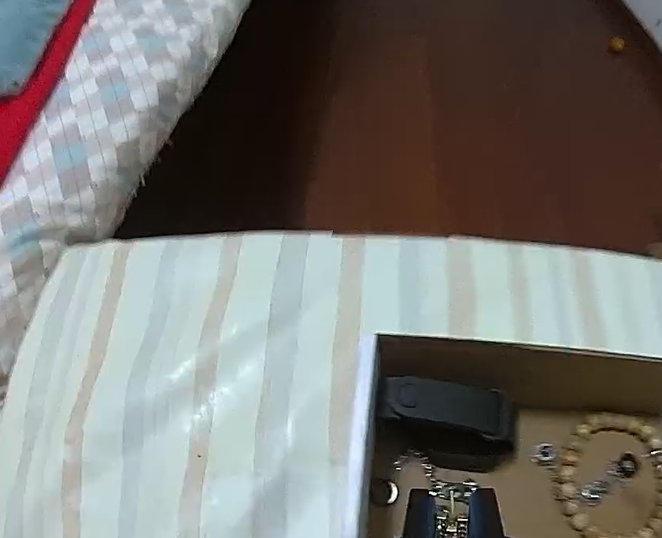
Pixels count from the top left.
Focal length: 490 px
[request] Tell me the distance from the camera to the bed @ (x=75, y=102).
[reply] about 40.7 cm
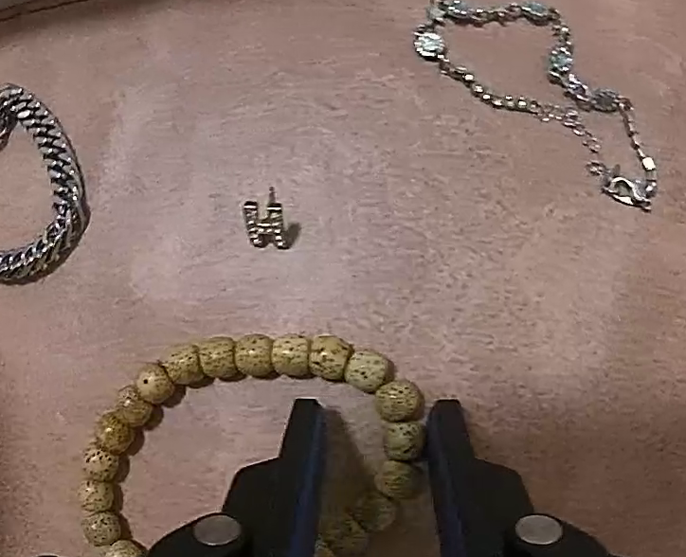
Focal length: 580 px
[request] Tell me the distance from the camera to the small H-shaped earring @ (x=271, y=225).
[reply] about 13.8 cm
